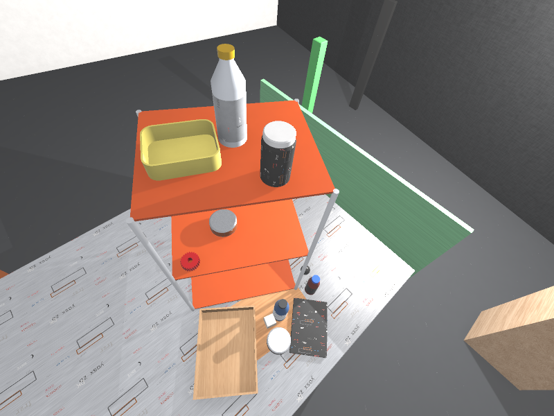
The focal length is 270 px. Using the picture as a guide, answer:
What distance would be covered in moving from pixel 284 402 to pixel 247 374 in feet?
0.487

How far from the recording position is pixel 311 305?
104.5 cm

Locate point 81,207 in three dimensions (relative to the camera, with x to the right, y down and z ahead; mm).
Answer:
(-1500, -3, 2077)

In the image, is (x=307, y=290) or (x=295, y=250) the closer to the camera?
(x=295, y=250)

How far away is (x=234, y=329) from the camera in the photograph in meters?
0.988

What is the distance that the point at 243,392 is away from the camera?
0.855 meters

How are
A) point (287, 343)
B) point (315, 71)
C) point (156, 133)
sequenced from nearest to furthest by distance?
point (156, 133) < point (287, 343) < point (315, 71)

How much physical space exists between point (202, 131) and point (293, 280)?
0.716 m

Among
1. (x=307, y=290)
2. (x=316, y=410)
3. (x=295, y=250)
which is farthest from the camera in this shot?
(x=316, y=410)

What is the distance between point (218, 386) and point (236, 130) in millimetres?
818

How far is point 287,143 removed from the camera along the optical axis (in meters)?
0.463

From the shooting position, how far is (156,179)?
1.781 ft

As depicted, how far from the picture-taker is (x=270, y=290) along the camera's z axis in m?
1.074

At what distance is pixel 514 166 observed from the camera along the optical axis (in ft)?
7.284

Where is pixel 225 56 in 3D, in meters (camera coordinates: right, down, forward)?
(-0.089, -0.260, 0.466)

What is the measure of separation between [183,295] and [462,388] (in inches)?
68.93

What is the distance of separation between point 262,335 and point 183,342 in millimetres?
277

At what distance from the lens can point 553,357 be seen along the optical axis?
132.2cm

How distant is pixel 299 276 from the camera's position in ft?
3.198

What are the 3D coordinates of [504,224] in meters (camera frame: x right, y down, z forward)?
(1.923, 0.143, 2.289)

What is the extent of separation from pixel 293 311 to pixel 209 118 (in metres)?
0.746

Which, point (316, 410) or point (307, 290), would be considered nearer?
point (307, 290)

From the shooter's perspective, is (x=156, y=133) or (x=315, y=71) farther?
(x=315, y=71)
